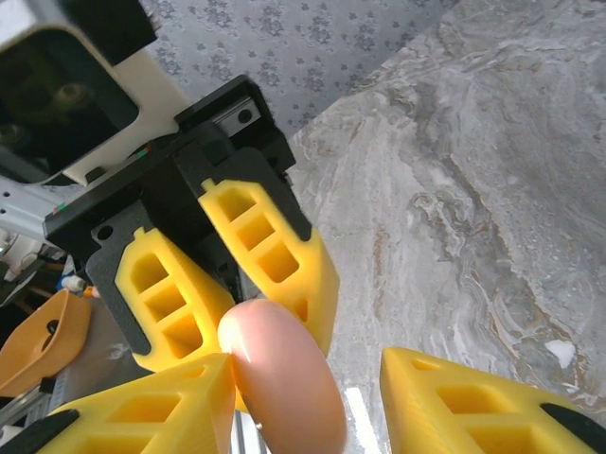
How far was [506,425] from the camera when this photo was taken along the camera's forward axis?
57mm

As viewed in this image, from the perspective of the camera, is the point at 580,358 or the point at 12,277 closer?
the point at 580,358

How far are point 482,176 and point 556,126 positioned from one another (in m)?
0.089

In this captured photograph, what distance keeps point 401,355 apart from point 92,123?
100mm

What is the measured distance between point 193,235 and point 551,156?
382 mm

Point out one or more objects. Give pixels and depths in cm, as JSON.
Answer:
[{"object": "case", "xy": [284, 378], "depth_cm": 8.7}]

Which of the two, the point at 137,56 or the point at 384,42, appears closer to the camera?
the point at 137,56

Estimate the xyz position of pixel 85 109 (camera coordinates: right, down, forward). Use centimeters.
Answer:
(-5.8, -3.1, 9.7)

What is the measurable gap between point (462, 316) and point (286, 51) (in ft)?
1.731

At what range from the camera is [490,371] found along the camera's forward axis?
31.3 centimetres

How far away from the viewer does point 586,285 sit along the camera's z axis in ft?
0.995

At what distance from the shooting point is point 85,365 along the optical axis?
70.6 cm

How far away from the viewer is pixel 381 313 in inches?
15.79

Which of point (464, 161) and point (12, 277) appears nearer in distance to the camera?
point (464, 161)

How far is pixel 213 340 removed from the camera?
0.353 ft

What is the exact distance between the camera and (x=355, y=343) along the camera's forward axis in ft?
1.315

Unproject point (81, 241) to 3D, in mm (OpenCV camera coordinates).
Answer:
(-79, 5, 131)

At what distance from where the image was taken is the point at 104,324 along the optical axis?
0.743 meters
